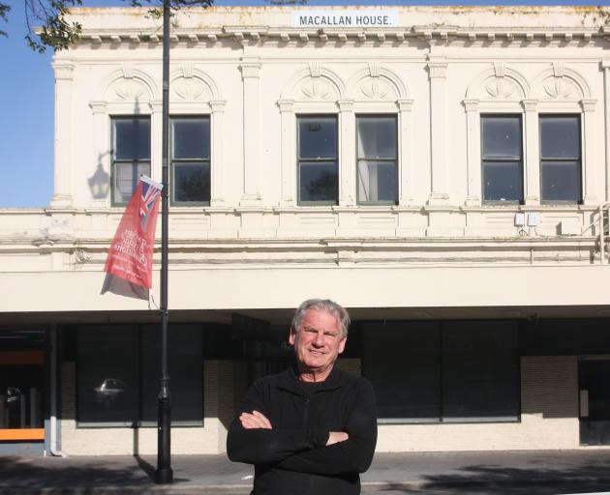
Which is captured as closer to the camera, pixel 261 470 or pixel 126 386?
pixel 261 470

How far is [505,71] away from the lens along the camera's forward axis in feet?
70.0

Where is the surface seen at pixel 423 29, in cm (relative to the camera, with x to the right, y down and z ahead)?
(253, -465, 2112)

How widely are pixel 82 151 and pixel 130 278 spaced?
5.44 metres

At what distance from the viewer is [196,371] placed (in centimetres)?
2117

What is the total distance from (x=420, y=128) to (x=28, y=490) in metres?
10.9

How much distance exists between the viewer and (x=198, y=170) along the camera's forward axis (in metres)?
21.4

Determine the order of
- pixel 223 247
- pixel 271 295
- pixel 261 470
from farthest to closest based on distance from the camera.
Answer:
pixel 223 247 → pixel 271 295 → pixel 261 470

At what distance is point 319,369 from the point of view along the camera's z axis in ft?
15.4

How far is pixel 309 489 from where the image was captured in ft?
14.8

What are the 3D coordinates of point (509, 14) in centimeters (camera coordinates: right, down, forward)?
(441, -504, 2136)

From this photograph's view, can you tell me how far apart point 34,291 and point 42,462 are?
4377mm

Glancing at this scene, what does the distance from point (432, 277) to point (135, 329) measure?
716cm

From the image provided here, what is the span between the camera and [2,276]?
17.2 m

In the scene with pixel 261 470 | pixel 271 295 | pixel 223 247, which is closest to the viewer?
pixel 261 470

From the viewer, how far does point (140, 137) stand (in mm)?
21484

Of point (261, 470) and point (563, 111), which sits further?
point (563, 111)

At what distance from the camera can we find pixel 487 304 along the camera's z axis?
1739 cm

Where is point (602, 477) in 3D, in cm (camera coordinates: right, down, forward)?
(503, 389, 1677)

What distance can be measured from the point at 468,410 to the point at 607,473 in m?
4.50

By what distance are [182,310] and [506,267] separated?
232 inches

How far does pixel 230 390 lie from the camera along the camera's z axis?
2138 cm

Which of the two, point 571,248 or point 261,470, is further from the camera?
point 571,248
